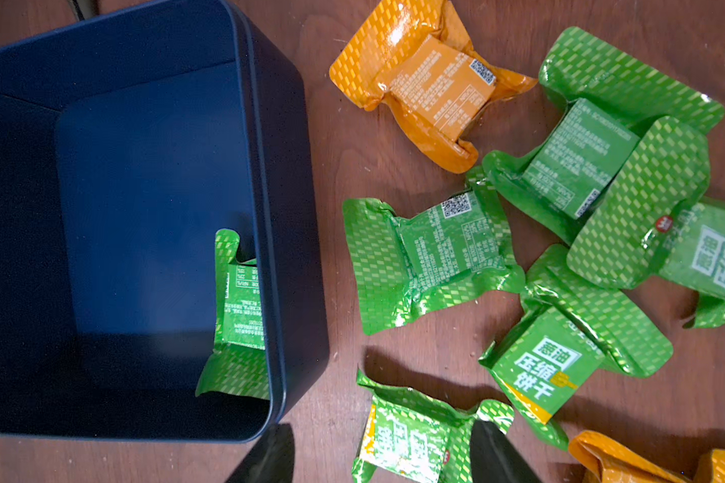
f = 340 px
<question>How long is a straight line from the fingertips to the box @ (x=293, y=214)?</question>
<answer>About 0.110 metres.</answer>
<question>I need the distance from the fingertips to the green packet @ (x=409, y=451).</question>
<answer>About 0.087 metres.</answer>
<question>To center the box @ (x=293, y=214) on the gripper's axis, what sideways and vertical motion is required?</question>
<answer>Left by 0.048 metres / up by 0.028 metres.</answer>
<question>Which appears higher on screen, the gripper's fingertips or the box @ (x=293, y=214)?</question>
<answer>The box @ (x=293, y=214).</answer>
